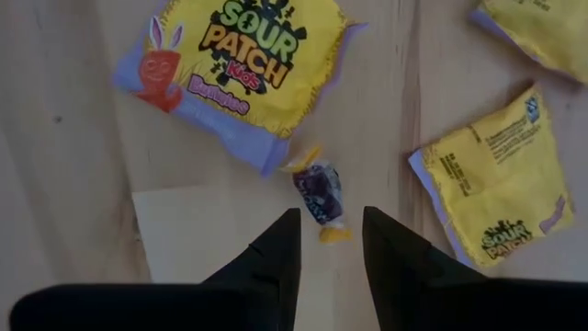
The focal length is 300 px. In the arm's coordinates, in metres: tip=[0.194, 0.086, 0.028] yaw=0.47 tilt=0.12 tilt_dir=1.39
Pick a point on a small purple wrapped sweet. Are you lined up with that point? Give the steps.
Small purple wrapped sweet: at (318, 191)
Going straight down, the gripper lands at: (315, 192)
Error right in the image ≈ 0.000 m
Error up in the image ≈ 0.001 m
Image right, in the arm's axes = (cos(yaw), sin(yaw)) = (cos(0.47), sin(0.47)) = (0.892, 0.453)
Image up, in the arm's axes = (-sin(yaw), cos(yaw)) = (-0.453, 0.892)
Move = error right · image right + error up · image up = 0.000 · (0.892, 0.453) + 0.001 · (-0.453, 0.892) = (0.000, 0.001) m
Target = tip + move = (0.194, 0.086) + (0.000, 0.001) = (0.194, 0.087) m
Distance to move = √(0.000² + 0.001²) = 0.001 m
Lined up (within 0.02 m)? 0.001 < 0.02, so yes
